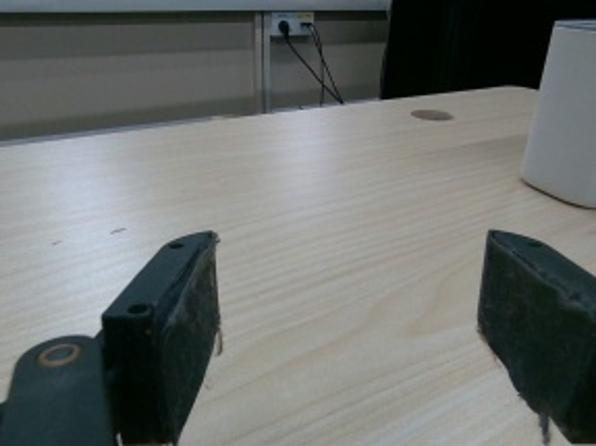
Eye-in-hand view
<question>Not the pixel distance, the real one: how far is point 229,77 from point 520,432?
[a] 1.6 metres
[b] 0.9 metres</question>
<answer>a</answer>
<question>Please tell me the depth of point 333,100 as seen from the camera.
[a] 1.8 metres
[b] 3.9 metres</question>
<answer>a</answer>
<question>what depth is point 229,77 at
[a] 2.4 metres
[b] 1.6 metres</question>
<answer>b</answer>
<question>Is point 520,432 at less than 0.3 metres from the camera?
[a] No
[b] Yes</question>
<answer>b</answer>
